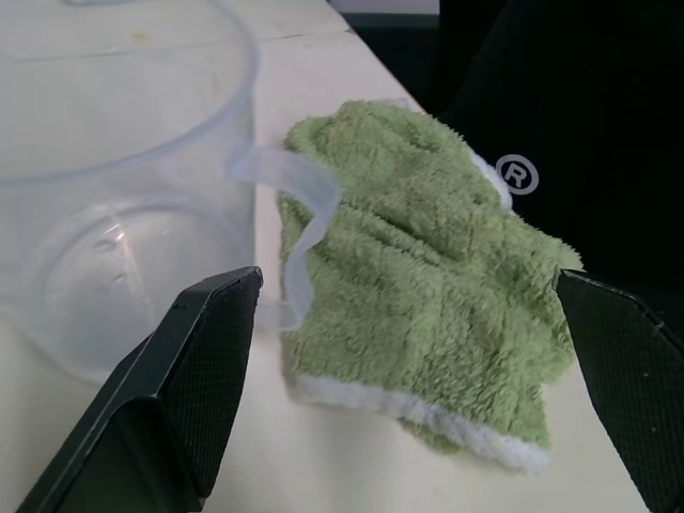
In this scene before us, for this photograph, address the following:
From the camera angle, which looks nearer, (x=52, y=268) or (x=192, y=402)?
(x=192, y=402)

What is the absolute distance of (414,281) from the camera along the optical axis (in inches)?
6.30

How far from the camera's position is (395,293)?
0.518ft

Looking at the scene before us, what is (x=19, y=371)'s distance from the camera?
0.474 ft

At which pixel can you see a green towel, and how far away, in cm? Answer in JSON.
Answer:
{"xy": [426, 278], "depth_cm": 16.1}

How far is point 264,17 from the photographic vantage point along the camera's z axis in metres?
0.336

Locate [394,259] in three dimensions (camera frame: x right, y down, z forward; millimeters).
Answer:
(22, 1, 164)

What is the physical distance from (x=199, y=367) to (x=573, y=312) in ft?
0.254

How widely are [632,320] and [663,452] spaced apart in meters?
0.021

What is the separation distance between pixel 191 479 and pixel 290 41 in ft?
1.073

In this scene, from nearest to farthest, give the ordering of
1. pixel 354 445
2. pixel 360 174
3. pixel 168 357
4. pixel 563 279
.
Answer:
1. pixel 168 357
2. pixel 563 279
3. pixel 354 445
4. pixel 360 174

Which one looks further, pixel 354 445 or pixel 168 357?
pixel 354 445

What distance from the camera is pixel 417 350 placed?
152mm

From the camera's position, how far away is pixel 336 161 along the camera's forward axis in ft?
0.698

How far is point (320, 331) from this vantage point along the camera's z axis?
155 millimetres

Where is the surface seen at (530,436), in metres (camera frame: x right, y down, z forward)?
(0.066, 0.063, 0.145)

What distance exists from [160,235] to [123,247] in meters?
0.016

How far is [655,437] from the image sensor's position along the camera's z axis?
2.61 inches
